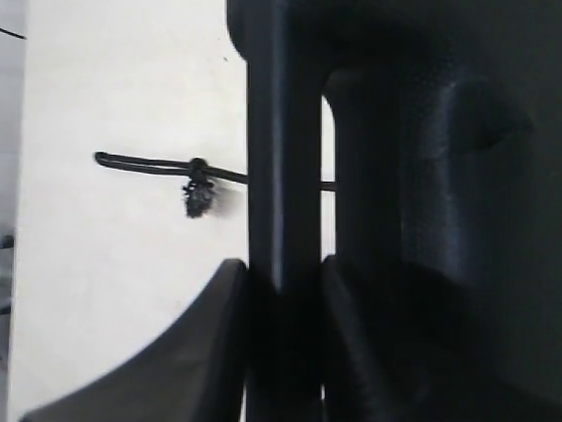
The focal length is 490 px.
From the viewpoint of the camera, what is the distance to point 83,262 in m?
0.610

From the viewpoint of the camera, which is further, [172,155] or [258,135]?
[172,155]

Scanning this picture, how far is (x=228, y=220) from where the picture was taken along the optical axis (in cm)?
43.1

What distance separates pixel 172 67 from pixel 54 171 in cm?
28.9

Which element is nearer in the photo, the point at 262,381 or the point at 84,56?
the point at 262,381

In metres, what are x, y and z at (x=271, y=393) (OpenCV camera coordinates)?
(-0.002, 0.036, 0.102)

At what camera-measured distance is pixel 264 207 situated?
0.101 meters

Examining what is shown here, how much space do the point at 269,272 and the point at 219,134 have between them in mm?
350

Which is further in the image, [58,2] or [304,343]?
[58,2]

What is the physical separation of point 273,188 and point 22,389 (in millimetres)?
765

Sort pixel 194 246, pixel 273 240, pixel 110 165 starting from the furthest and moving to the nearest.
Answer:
pixel 110 165 → pixel 194 246 → pixel 273 240

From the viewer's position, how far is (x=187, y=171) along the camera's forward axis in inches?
18.13

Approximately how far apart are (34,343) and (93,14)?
0.453 meters

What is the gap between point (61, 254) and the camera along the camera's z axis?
2.139ft

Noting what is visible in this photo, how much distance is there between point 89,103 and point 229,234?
0.300m

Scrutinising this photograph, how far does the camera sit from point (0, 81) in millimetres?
3141

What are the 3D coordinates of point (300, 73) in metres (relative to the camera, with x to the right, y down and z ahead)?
(0.004, -0.028, 0.099)

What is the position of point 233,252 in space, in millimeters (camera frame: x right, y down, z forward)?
(-41, 36, 429)

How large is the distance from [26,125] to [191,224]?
1.403 ft

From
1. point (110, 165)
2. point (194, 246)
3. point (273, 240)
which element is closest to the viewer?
point (273, 240)

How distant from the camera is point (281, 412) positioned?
102 millimetres

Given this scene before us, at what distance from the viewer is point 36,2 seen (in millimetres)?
695

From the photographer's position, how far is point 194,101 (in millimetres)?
459
